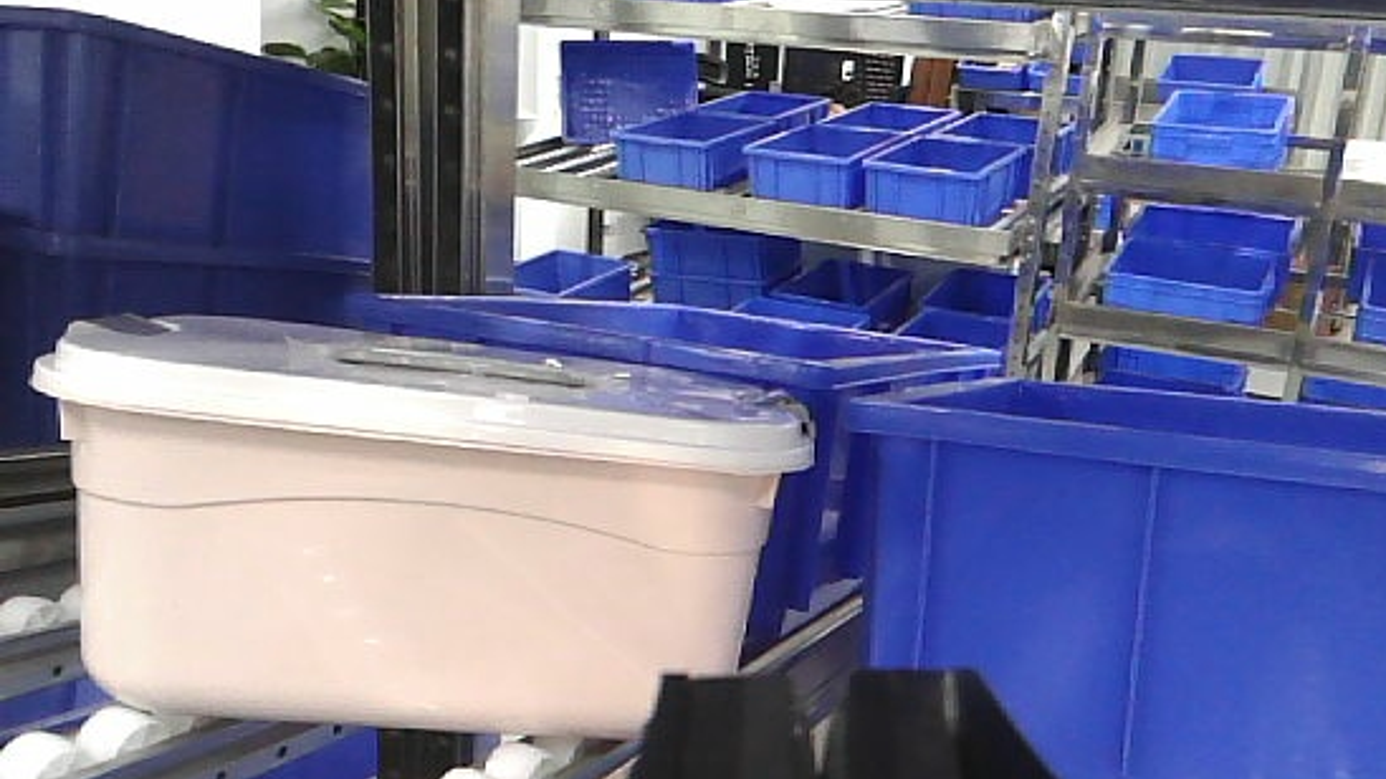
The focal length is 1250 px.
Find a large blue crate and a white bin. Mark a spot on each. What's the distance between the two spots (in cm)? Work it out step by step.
Large blue crate: pixel (1240, 608), depth ≈ 55.0 cm
White bin: pixel (416, 537), depth ≈ 51.9 cm
Offset across the image ≈ 35.3 cm
Depth offset = 55.0 − 51.9 = 3.1 cm
Straight-line distance = √(offset across the image² + depth offset²) = √(35.3² + 3.1²) = 35.4 cm
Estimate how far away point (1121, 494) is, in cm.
56.0
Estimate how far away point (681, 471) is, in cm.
52.9
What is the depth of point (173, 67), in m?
0.85
